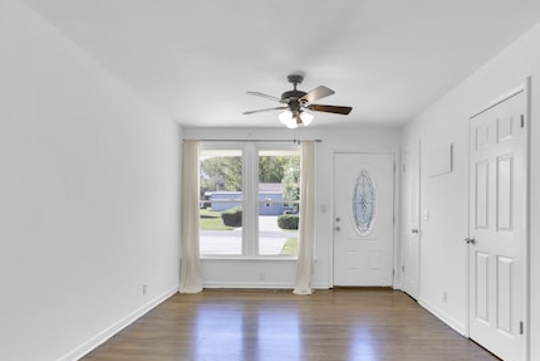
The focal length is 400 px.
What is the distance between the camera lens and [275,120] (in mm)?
5843

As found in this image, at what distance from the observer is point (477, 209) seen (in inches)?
140

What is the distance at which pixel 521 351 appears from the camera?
2.75 meters

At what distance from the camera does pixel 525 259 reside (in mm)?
2751

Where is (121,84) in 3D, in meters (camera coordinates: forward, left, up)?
(4.24, 1.49, 0.95)

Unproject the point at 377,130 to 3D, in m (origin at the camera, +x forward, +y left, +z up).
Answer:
(6.32, -1.73, 0.79)

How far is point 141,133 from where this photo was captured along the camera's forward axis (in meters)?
4.77

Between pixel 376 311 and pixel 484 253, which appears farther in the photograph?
pixel 376 311

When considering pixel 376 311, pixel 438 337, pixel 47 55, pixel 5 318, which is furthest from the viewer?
pixel 376 311

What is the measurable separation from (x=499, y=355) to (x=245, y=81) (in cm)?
342

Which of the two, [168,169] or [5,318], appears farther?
[168,169]

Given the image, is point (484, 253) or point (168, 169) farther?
point (168, 169)

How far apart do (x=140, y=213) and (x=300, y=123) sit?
2.12 m

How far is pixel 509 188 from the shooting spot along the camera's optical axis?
3043mm

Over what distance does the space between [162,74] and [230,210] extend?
2816 mm

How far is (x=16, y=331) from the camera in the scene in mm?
2561

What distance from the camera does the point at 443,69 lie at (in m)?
3.72

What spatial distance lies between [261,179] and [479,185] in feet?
11.6

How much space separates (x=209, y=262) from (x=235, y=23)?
420 cm

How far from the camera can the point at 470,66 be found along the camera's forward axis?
142 inches

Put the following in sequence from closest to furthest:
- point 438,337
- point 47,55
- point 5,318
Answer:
point 5,318 → point 47,55 → point 438,337

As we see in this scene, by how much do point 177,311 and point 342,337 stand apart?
2.16 metres

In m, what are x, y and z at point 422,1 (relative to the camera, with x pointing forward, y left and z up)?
(2.57, -0.98, 1.13)
